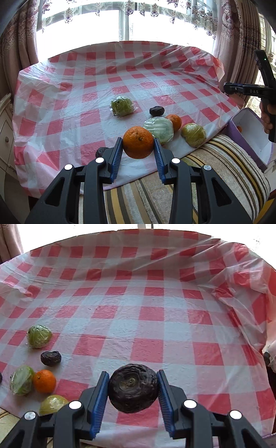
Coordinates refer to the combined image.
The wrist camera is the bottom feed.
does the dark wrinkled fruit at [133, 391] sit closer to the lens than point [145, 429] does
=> Yes.
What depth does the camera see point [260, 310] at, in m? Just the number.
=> 0.242
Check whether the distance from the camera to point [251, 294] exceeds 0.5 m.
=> No.
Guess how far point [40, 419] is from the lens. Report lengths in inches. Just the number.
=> 2.5
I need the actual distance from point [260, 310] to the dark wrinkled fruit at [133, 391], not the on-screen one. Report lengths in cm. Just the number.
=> 30.5
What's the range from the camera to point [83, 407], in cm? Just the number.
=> 7.6
